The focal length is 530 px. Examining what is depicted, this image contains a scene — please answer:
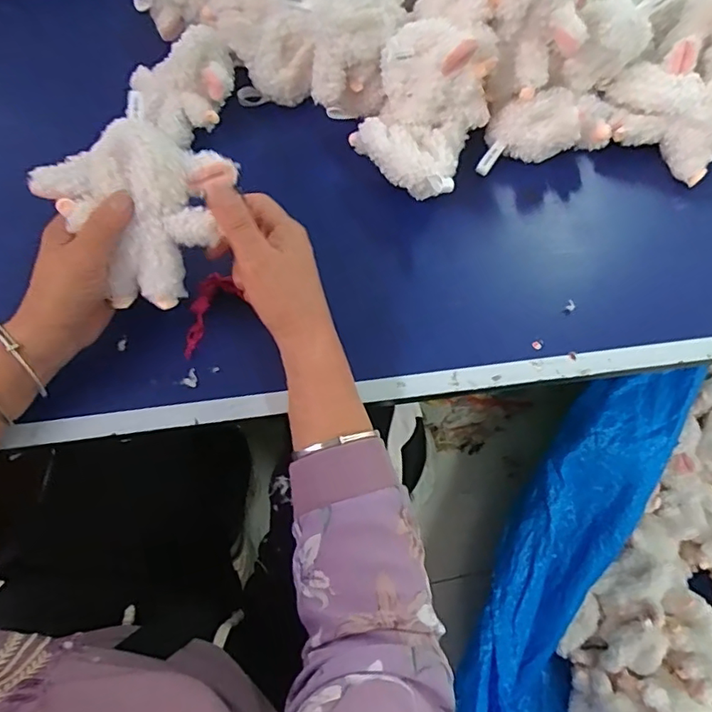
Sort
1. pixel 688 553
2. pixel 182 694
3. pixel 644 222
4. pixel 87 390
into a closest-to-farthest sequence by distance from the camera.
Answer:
1. pixel 182 694
2. pixel 87 390
3. pixel 644 222
4. pixel 688 553

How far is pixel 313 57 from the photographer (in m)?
0.487

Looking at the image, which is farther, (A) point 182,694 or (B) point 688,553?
(B) point 688,553

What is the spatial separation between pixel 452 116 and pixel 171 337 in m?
0.318

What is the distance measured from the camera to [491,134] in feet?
1.656

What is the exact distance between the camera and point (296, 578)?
0.384 meters

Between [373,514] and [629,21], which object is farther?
[629,21]

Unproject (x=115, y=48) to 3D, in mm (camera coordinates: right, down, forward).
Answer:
(-261, -334, 581)

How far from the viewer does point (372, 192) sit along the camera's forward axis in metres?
0.535

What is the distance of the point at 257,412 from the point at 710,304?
1.344ft

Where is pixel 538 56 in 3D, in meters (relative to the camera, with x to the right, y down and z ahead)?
(0.159, -0.262, 0.466)

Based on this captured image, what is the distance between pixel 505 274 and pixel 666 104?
0.687 ft

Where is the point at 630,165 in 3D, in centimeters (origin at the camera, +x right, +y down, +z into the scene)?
(27.1, -18.8, 52.5)

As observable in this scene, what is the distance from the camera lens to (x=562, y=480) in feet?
2.575

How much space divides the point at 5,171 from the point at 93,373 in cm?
23.8

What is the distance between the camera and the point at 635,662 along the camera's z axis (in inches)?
29.66

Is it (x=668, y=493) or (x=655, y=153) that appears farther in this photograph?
(x=668, y=493)

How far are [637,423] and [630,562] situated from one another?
0.677 ft

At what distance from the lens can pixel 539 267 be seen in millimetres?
505

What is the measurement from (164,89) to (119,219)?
0.198 metres

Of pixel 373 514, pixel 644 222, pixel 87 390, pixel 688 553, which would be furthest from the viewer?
pixel 688 553

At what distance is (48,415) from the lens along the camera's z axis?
423 millimetres

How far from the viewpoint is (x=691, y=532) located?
788mm
